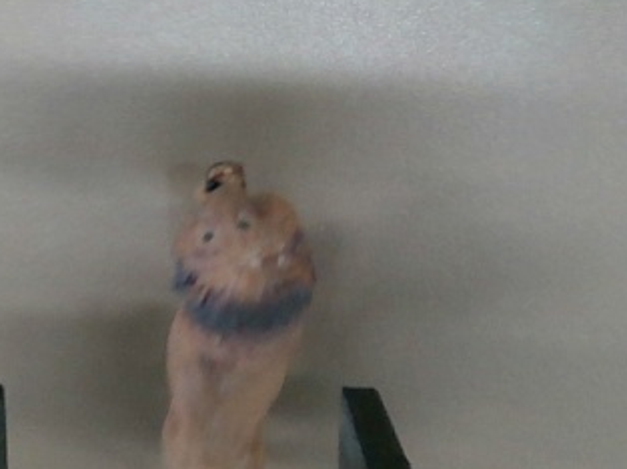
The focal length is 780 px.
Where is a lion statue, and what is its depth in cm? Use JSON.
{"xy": [227, 349], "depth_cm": 16.9}
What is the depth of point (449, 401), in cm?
23.6
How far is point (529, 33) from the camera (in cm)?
22.1
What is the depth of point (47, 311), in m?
0.239
